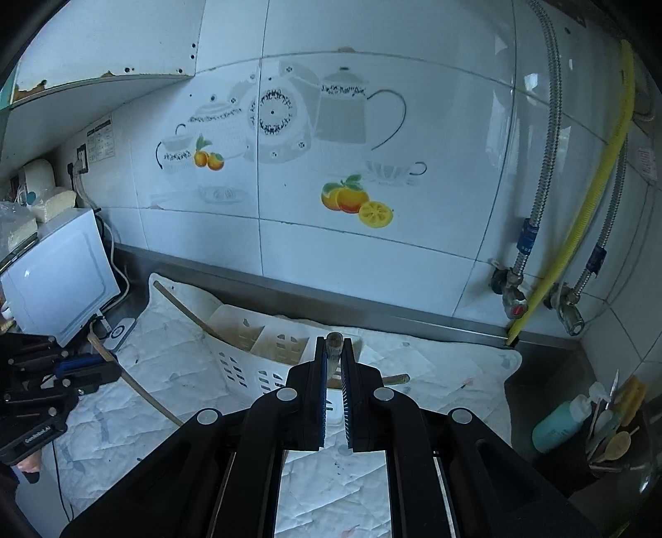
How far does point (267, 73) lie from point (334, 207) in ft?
0.714

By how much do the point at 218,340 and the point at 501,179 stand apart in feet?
1.329

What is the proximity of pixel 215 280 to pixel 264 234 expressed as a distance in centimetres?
14.2

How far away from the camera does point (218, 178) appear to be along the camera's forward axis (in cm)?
35.5

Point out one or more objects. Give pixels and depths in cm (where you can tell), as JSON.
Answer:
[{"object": "thin utensil handle", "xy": [333, 345], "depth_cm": 12.2}, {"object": "charger", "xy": [118, 333], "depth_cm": 39.8}, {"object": "teal bottle", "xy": [556, 426]}, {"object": "caddy", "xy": [256, 351]}, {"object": "white appliance", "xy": [58, 273]}]

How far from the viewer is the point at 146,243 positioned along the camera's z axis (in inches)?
19.18

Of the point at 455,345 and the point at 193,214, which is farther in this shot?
the point at 193,214

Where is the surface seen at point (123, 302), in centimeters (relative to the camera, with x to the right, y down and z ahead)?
(-54.5, 5.5, 50.9)

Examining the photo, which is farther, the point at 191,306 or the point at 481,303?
the point at 191,306

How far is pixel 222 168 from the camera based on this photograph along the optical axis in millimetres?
344

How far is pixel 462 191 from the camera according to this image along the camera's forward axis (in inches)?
10.95

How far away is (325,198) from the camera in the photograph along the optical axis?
0.335 m

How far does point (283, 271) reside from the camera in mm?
423

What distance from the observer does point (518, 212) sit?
265mm

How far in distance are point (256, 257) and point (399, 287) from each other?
0.242m

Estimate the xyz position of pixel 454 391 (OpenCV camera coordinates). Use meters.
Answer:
(0.221, 0.194, 0.382)

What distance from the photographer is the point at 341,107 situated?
261 mm
